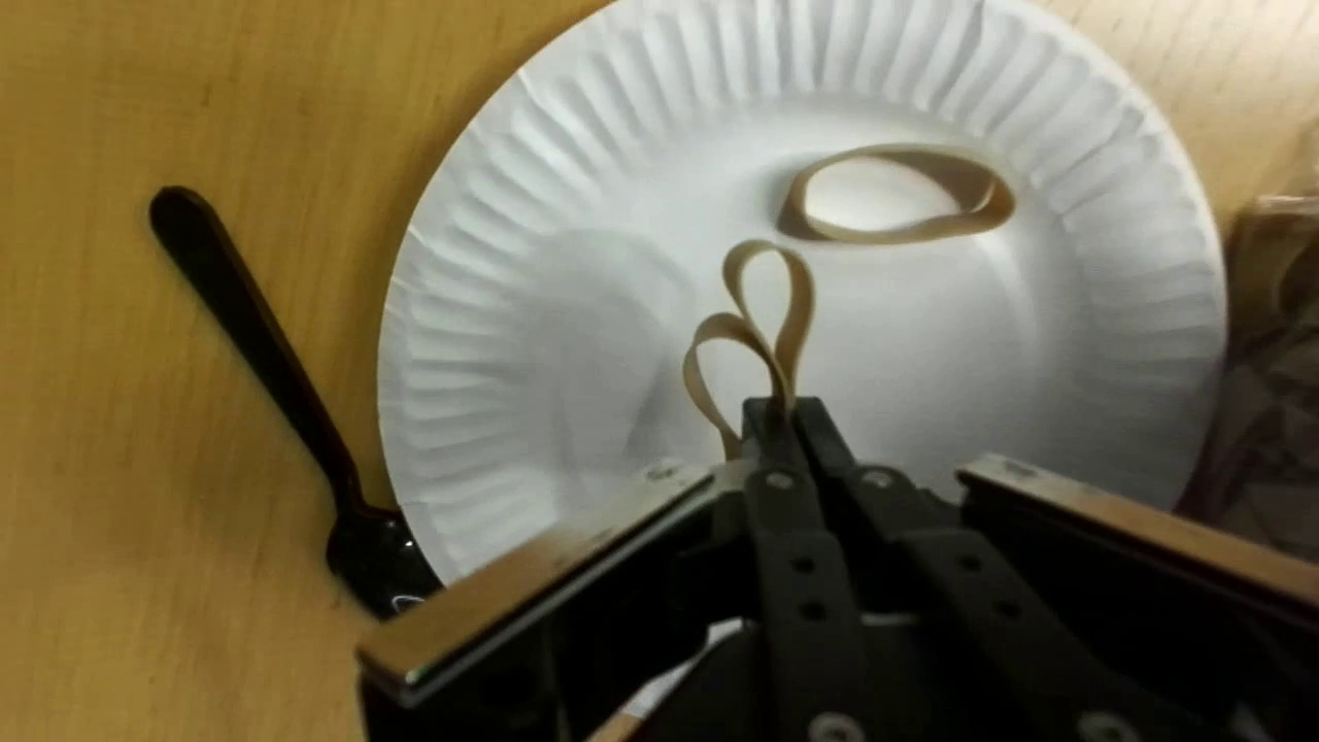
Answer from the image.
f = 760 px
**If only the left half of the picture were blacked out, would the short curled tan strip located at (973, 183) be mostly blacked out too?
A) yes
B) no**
B)

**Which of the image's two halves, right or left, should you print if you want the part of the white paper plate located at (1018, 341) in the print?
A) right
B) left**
A)

